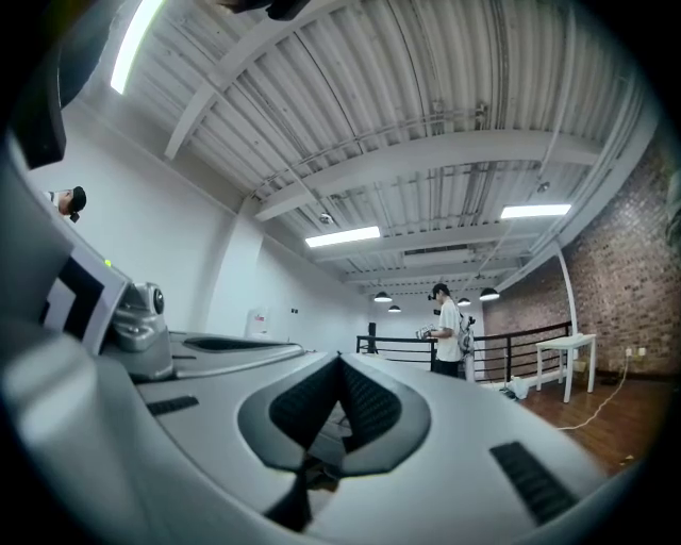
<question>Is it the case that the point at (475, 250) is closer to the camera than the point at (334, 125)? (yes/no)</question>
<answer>No.</answer>
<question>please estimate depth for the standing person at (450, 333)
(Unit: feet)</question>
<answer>4.8 feet from the camera.</answer>
